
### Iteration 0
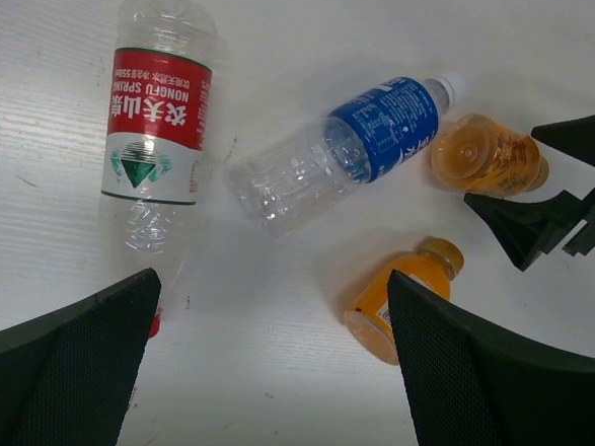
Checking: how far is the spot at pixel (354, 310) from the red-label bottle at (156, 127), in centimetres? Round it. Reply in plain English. Roughly 20 cm.
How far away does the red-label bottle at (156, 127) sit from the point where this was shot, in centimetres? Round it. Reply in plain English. Depth: 24 cm.

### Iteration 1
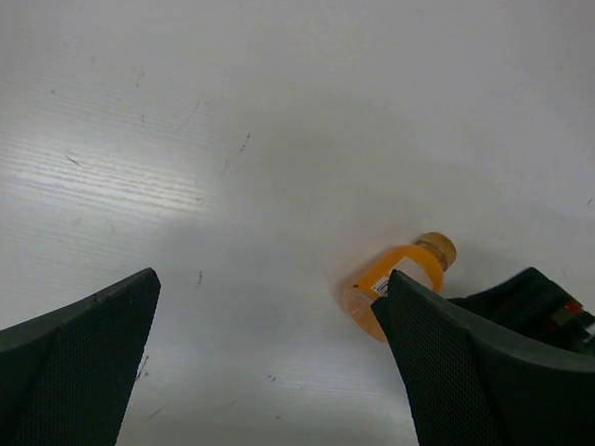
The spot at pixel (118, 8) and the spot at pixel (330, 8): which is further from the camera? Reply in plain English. I think the spot at pixel (330, 8).
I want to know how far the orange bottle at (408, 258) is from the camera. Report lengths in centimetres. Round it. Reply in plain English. 36 cm, roughly.
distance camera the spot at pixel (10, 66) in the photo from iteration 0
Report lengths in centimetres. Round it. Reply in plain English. Roughly 26 cm.
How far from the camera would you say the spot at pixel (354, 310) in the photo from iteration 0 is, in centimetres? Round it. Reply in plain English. Roughly 32 cm from the viewpoint.
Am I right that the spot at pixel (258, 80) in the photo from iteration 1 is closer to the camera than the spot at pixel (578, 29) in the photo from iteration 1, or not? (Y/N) Y.
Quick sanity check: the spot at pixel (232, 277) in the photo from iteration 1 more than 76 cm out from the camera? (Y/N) N.
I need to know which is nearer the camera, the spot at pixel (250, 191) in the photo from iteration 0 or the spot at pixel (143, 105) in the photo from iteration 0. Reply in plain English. The spot at pixel (143, 105) in the photo from iteration 0 is in front.
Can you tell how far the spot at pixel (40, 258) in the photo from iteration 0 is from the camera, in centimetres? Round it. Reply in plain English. It's 28 cm away.
